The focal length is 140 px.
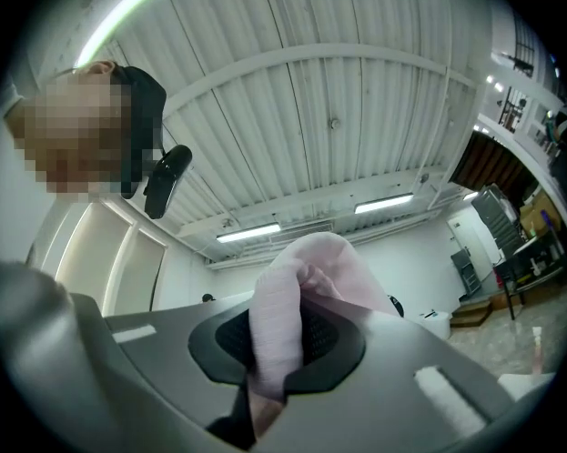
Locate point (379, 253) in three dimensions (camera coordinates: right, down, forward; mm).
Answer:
(2146, 610, 2668)

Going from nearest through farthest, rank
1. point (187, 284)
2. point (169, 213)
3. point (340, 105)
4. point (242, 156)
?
point (340, 105)
point (242, 156)
point (169, 213)
point (187, 284)

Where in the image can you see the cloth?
[277, 314]

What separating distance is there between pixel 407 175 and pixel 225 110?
2.696 m

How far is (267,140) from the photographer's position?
134.9 cm

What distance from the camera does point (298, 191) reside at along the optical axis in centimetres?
200.5

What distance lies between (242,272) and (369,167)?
3.427 meters

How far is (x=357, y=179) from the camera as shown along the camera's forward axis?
73.90 inches

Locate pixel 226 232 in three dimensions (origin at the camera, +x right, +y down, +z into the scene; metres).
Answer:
(-1.150, 0.122, 2.632)

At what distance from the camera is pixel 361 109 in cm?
107.1

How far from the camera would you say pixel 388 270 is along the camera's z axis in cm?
242.2

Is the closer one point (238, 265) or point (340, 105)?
point (340, 105)

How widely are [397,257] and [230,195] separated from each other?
353.0cm

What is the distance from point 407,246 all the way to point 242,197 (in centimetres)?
364.3

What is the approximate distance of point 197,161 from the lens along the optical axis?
1.423m

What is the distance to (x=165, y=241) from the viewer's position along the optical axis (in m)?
2.174

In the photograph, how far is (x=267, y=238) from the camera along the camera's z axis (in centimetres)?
299.0
